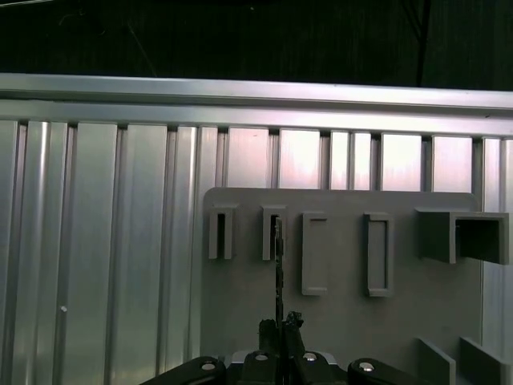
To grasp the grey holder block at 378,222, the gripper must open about 1.8 cm.
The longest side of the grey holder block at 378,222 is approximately 5.9 cm.
